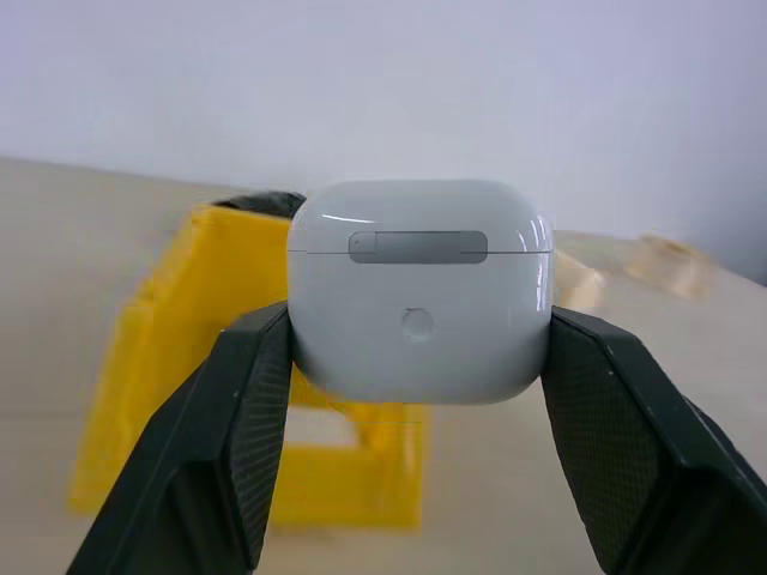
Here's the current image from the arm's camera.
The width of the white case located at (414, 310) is 49 millimeters.
